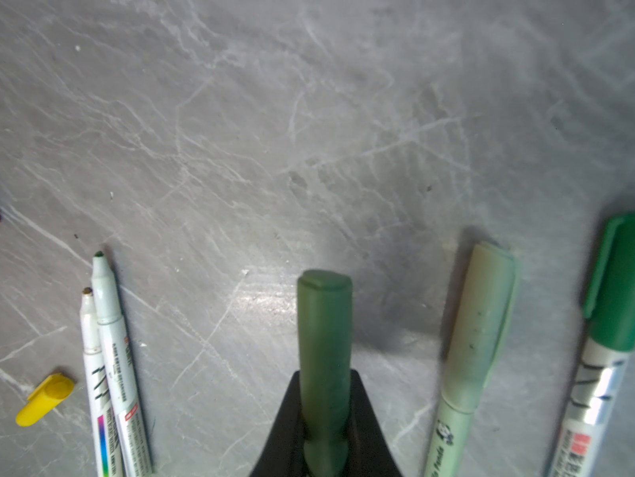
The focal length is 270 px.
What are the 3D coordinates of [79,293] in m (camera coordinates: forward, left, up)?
(0.137, 0.117, -0.025)

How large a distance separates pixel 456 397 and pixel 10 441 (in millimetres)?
275

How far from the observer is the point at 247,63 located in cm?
9.2

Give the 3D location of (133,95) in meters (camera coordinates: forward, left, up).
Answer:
(0.103, 0.070, 0.051)

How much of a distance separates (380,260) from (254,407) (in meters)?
0.093

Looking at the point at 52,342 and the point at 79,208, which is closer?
the point at 79,208

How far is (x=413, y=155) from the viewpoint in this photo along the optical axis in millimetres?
88

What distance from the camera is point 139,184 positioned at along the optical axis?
4.46 inches

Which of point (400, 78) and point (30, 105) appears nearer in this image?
point (400, 78)

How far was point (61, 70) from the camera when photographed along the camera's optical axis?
10.7 centimetres

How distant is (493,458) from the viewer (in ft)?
0.369

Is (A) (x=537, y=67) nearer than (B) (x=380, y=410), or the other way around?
(A) (x=537, y=67)

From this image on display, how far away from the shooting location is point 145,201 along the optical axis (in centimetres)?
11.5

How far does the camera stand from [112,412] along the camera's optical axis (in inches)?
5.85

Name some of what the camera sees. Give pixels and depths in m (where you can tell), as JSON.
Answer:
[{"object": "capped dark olive pen", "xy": [324, 330]}, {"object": "green cap", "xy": [630, 289], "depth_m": 0.077}, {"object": "capped pale sage pen", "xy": [478, 330], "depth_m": 0.087}]

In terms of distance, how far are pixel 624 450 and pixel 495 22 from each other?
0.152 metres

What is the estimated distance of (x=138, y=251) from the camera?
122 mm

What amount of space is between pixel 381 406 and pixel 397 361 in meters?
0.023
